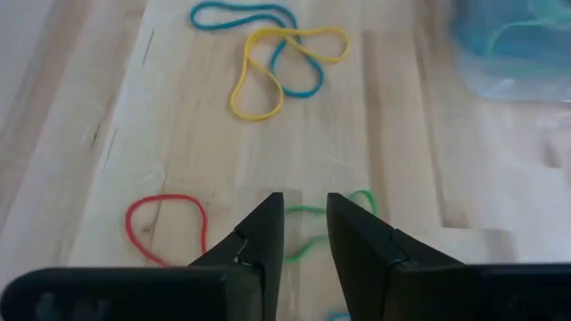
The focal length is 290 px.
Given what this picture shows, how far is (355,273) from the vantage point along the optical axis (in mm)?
79

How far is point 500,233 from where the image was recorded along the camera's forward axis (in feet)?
0.583

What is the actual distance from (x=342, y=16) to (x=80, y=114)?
0.212 metres

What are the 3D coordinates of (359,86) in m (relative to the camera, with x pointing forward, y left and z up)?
(0.214, -0.056, 0.054)

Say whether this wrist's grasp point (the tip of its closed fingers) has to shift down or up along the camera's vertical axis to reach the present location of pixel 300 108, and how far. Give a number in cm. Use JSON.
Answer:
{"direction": "up", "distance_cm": 5.5}

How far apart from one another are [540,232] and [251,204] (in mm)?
181

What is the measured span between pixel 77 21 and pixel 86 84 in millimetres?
63

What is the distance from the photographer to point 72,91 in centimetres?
20.7

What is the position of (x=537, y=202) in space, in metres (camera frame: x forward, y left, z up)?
(0.185, -0.164, -0.028)

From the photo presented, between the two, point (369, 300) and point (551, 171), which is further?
point (551, 171)

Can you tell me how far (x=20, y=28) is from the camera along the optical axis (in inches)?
8.90

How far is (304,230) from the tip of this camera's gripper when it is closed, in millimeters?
70

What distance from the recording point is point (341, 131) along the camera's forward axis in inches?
7.87

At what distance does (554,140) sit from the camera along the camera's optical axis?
202 millimetres

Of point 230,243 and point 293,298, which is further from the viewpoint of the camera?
point 293,298

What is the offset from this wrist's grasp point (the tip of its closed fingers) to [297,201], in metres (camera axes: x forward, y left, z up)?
(0.072, 0.001, -0.008)

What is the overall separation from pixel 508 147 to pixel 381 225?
0.179 metres

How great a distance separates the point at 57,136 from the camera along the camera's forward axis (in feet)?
0.635

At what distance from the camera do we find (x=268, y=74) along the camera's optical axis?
0.214 metres

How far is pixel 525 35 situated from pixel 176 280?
0.887 ft

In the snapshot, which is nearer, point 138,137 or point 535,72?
point 138,137

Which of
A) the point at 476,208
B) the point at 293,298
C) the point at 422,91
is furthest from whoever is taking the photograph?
the point at 422,91

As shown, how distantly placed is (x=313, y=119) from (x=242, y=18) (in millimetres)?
107

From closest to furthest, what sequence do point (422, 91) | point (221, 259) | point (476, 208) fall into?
point (221, 259), point (476, 208), point (422, 91)

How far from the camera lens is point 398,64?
8.74 inches

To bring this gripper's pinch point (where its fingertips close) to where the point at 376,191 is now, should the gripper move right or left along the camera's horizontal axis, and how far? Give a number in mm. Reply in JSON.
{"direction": "right", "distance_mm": 49}

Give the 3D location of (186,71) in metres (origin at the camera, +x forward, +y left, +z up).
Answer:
(0.215, 0.071, 0.066)
